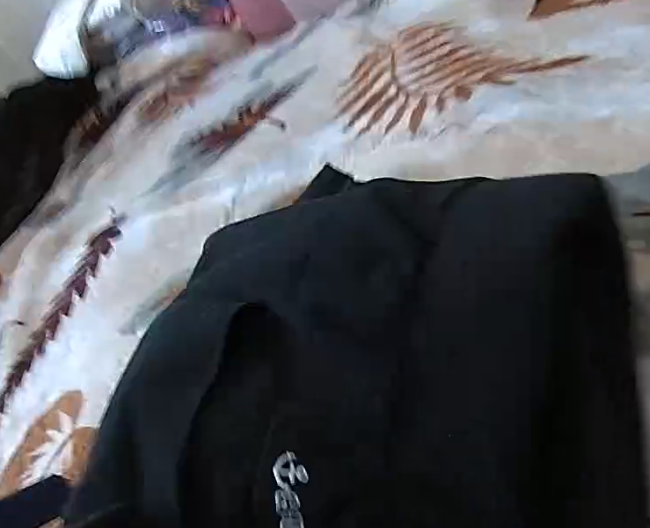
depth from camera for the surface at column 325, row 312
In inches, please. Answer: about 5.8 in
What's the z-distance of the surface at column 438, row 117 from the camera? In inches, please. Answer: about 10.8 in
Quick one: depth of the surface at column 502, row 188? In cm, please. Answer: about 14.1 cm
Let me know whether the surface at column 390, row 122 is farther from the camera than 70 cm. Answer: no
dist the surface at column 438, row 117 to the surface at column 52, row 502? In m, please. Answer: about 0.257 m
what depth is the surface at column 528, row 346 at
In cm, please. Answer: about 11.5 cm
